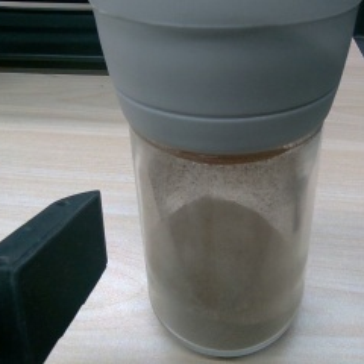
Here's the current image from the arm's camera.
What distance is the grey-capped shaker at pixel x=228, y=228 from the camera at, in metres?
0.077

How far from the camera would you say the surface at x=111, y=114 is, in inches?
9.0

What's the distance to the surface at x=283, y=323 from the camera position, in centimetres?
10.3

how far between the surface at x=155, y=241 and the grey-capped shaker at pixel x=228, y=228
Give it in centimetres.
2.4

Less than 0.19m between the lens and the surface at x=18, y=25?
no

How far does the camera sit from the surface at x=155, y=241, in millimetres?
91

